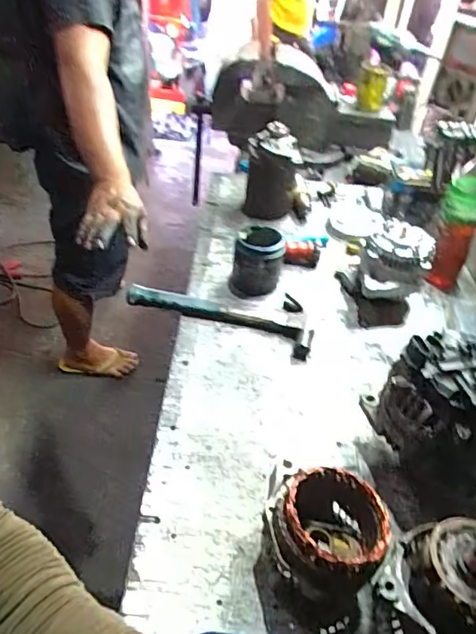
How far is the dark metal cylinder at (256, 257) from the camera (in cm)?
93.4
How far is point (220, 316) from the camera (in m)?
0.872
